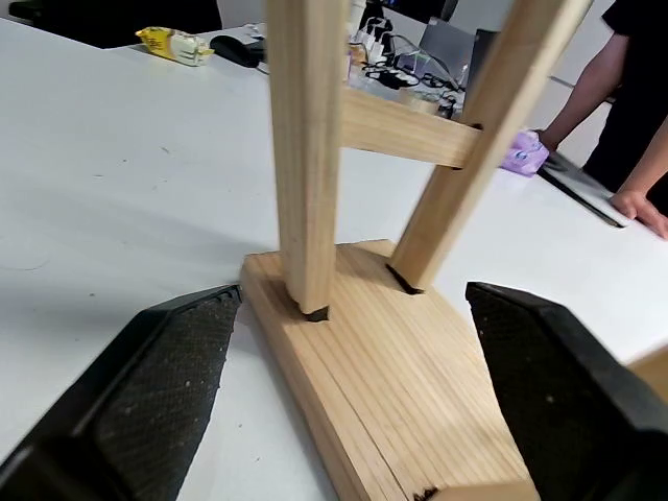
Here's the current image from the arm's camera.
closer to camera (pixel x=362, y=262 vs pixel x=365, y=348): pixel x=365, y=348
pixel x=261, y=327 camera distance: 8.0 in
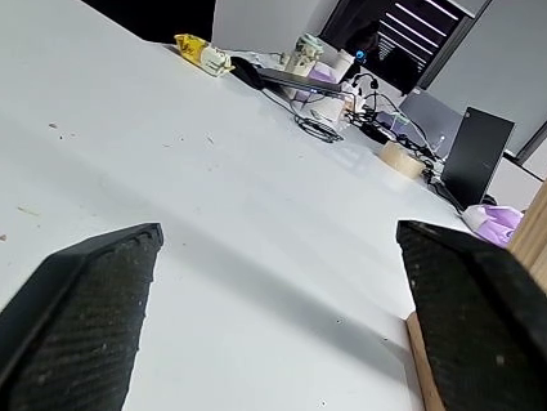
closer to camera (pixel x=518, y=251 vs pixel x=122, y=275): pixel x=122, y=275
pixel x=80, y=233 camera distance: 7.9 in
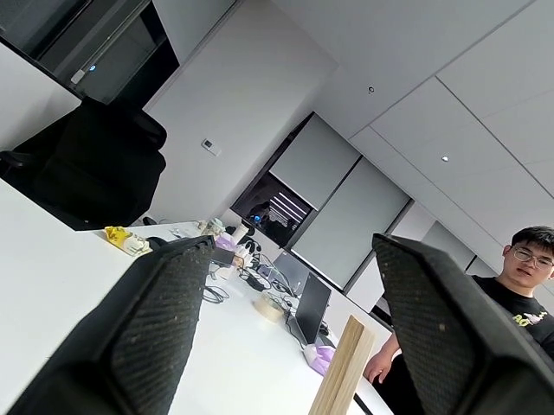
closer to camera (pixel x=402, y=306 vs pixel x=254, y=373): pixel x=402, y=306
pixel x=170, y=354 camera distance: 2.8 in
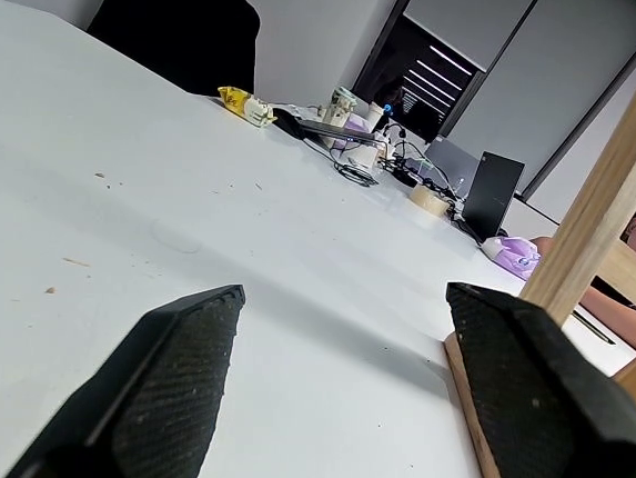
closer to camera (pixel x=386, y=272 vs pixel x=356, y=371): pixel x=356, y=371
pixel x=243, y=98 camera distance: 25.8 in
